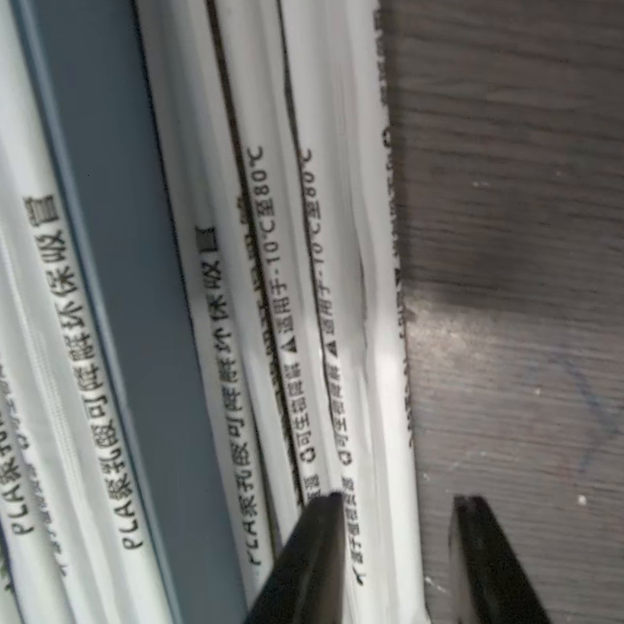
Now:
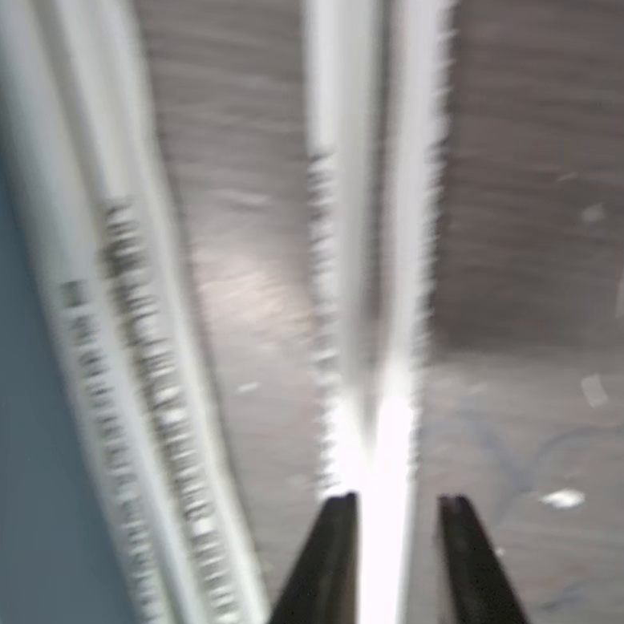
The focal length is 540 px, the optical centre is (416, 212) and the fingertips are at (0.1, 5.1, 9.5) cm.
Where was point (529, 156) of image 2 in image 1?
out of view
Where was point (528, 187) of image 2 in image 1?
out of view
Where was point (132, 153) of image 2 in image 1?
[271, 106]
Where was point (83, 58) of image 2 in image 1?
[237, 17]
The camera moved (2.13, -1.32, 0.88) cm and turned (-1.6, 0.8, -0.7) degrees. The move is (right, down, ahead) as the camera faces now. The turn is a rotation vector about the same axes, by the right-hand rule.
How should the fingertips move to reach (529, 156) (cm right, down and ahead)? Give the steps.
Same point in image 1: out of view, so can't triangulate
Estimated depth ≈ 10.3 cm
Right of the camera = (x - centre x) · depth / focal length = (529 - 416) · 10.3 / 540 = 2.2 cm
Down from the camera = (y - centre y) · depth / focal length = (156 - 212) · 10.3 / 540 = -1.1 cm
From the fingertips = (right, down, depth) - fingertips = (2.2, -1.1, 10.3) - (0.1, 5.1, 9.5) = (2.1, -6.2, 0.8) cm
Would the fingertips close on that exact spot? no
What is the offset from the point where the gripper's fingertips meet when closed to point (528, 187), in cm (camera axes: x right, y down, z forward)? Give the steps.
Same point in image 1: out of view, so can't triangulate
Estimated depth ≈ 10.4 cm
Right of the camera = (x - centre x) · depth / focal length = (528 - 416) · 10.4 / 540 = 2.2 cm
Down from the camera = (y - centre y) · depth / focal length = (187 - 212) · 10.4 / 540 = -0.5 cm
From the fingertips = (right, down, depth) - fingertips = (2.2, -0.5, 10.4) - (0.1, 5.1, 9.5) = (2.1, -5.6, 0.9) cm
Would the fingertips close on that exact spot? no
